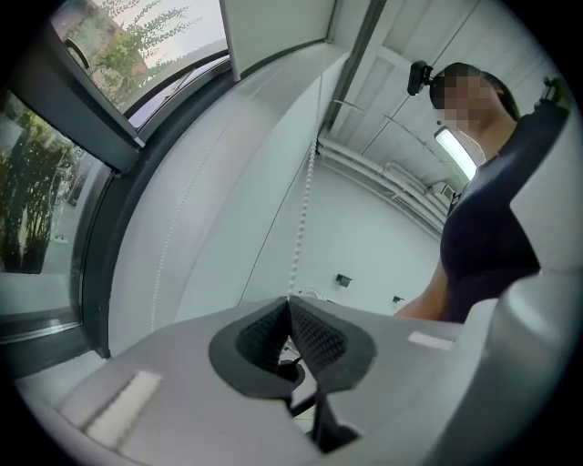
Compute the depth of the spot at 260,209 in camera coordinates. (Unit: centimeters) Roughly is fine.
52 centimeters
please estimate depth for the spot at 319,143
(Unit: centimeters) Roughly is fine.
169 centimeters
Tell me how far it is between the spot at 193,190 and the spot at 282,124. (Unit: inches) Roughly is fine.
11 inches
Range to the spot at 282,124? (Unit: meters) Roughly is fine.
0.32 meters
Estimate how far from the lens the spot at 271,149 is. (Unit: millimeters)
333 millimeters
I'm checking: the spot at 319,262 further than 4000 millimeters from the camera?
No
